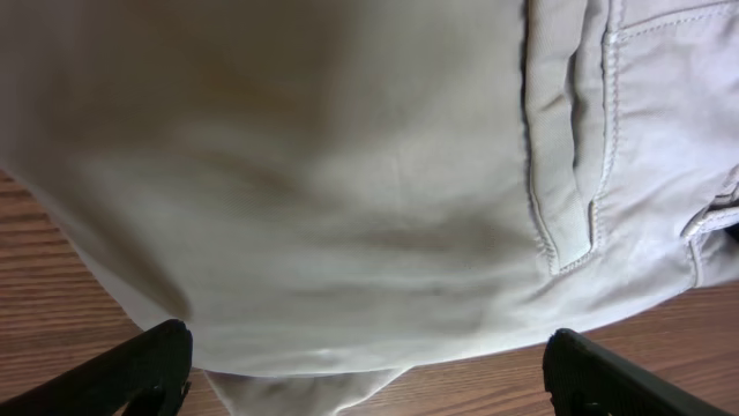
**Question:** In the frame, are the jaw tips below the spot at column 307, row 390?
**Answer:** No.

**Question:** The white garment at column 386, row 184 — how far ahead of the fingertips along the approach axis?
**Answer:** Around 0.068 meters to go.

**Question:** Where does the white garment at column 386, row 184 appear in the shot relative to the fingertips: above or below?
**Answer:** In the shot, the white garment at column 386, row 184 is above the fingertips.

